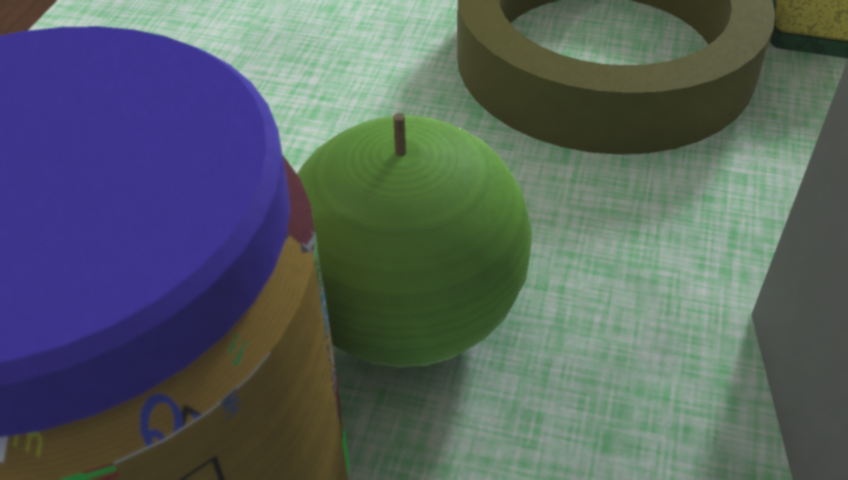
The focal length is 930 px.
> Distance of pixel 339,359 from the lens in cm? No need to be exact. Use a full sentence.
In camera coordinates, pixel 339,359 has a depth of 24 cm.
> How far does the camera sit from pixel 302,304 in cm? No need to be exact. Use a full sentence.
The estimated depth of pixel 302,304 from the camera is 15 cm.
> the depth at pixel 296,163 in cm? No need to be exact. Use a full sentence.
Pixel 296,163 sits 29 cm from the camera.
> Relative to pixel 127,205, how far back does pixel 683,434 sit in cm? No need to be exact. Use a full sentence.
The camera's distance to pixel 683,434 is greater than its distance to pixel 127,205 by 9 cm.
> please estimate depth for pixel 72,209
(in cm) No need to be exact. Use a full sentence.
The z-distance from the camera to pixel 72,209 is 13 cm.
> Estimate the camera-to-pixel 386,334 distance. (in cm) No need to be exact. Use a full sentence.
Seen from the camera, pixel 386,334 lies at a depth of 20 cm.
